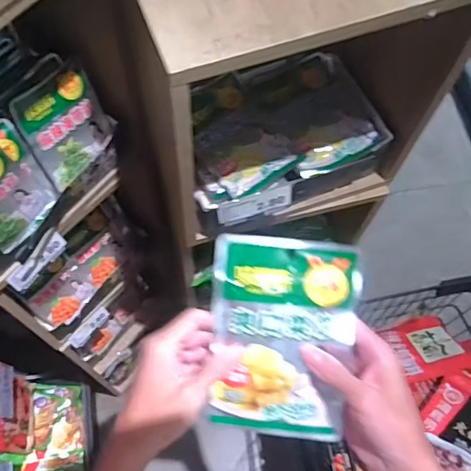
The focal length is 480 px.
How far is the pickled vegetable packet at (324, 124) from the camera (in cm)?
60.7
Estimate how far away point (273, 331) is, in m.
0.377
